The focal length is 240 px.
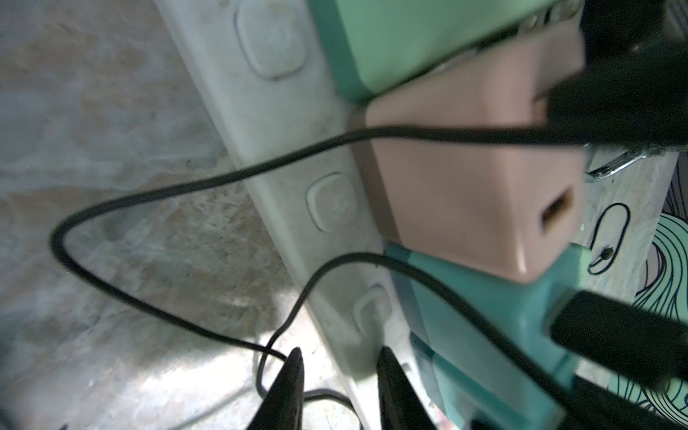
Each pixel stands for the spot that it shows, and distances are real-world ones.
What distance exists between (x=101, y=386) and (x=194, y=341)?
1.11 inches

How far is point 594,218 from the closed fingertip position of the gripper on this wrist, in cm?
32.6

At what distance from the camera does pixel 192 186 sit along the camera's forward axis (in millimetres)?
80

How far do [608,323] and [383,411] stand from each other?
0.218 ft

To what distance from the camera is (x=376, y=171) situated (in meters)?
0.066

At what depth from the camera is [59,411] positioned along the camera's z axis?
7.6 cm

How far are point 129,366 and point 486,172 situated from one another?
11.9 cm

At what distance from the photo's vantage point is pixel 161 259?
0.082 meters

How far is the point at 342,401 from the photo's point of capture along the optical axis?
130mm

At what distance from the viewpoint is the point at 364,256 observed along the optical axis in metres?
0.076

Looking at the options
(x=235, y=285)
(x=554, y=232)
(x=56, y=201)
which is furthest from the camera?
(x=235, y=285)

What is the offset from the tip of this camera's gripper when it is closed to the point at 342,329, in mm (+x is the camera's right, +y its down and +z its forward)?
(1, -14, -10)

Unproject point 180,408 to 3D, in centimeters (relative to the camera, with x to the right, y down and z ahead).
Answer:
(-6.2, 6.8, 9.3)

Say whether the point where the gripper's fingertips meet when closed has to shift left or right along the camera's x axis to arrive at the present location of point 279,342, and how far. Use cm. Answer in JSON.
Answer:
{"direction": "left", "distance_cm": 2.7}

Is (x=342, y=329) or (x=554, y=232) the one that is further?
(x=342, y=329)

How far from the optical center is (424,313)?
0.268ft

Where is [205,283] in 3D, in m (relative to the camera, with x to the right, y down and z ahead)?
(-0.049, 0.022, 0.089)

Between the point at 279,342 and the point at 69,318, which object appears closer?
the point at 69,318

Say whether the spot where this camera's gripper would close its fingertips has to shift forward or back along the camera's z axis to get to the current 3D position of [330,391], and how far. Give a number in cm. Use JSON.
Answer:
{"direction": "forward", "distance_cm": 3.1}

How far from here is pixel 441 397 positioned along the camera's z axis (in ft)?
0.327

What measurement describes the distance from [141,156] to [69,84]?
2.2cm

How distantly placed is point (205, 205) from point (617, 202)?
16.72 inches

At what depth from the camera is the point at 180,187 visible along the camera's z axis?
3.10 inches

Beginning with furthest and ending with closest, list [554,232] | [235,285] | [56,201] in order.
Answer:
[235,285], [56,201], [554,232]

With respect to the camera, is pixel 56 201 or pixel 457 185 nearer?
pixel 457 185

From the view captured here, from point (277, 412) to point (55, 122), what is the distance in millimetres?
94

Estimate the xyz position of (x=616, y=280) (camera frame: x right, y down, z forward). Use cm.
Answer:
(38.6, 7.9, 33.4)
